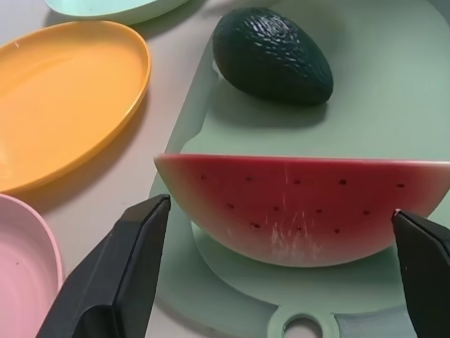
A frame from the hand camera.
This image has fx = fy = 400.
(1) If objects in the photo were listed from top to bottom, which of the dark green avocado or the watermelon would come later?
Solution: the watermelon
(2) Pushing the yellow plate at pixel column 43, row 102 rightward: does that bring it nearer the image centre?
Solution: yes
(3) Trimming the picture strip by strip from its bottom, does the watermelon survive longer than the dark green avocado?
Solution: no
